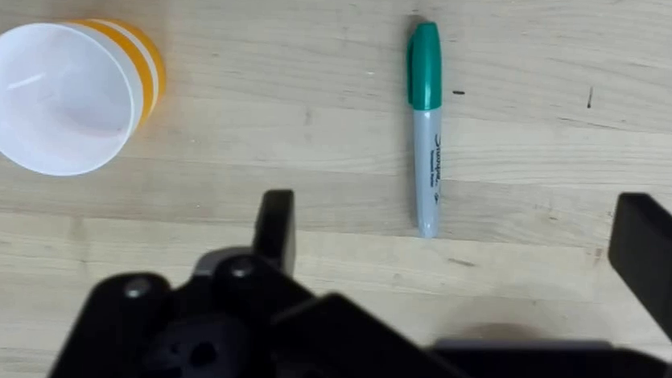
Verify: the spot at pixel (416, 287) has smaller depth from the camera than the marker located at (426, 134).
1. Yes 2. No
2
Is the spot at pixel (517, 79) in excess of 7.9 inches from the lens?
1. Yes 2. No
1
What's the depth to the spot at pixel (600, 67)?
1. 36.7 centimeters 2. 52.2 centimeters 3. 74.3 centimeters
1
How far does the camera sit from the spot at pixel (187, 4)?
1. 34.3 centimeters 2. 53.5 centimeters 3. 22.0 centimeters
1
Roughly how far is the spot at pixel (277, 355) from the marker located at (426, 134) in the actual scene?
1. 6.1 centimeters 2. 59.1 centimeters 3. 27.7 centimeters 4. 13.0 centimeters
3
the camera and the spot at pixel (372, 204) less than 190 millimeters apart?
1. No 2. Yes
1
